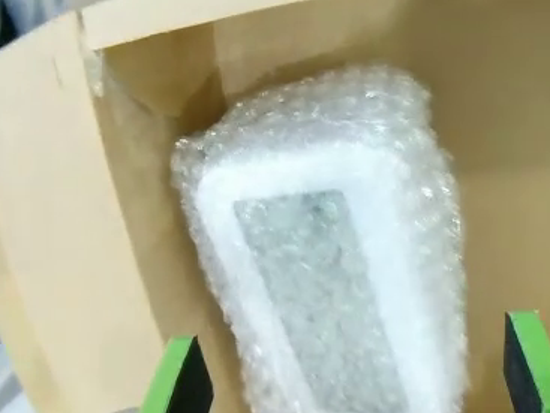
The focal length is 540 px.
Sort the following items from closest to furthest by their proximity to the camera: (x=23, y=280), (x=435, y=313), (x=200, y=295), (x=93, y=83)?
(x=93, y=83), (x=435, y=313), (x=200, y=295), (x=23, y=280)

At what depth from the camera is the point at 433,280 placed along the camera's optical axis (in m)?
0.182

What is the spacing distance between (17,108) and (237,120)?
0.317 ft

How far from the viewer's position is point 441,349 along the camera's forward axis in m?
0.194

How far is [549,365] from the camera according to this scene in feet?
0.346

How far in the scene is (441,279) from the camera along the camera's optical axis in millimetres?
185

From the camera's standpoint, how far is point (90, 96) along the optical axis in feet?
0.536

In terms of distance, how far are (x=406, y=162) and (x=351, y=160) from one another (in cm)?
1.8

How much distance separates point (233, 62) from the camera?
230 millimetres

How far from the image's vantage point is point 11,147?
22.3cm

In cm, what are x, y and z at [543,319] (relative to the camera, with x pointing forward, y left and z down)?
(22.5, -12.1, 5.3)

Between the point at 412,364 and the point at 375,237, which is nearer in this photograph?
the point at 375,237

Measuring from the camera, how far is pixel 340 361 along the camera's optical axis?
0.197 meters

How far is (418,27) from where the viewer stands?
0.199 metres

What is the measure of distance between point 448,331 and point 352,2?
0.134 meters

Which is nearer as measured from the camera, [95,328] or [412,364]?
[412,364]

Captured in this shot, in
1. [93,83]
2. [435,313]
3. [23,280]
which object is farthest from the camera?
[23,280]

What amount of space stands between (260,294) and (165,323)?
37mm

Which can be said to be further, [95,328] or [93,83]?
[95,328]

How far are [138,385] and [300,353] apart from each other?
0.232ft

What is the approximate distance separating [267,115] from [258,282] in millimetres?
56

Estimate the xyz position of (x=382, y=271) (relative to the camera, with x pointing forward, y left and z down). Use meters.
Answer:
(0.173, -0.035, 0.021)

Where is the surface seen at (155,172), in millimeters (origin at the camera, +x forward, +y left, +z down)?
(192, 43, -12)
